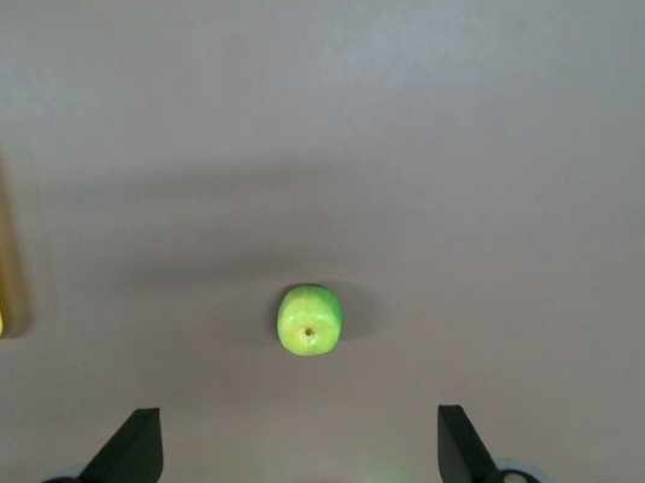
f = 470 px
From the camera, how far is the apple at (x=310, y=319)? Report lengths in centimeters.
53.4 cm
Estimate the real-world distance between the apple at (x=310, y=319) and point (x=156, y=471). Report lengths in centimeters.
38.9 cm
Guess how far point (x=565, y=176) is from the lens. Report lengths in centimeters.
54.4 cm
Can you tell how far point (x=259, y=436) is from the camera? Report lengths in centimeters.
66.2 cm
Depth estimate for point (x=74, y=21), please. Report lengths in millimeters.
504 mm
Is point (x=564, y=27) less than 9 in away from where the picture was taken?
no
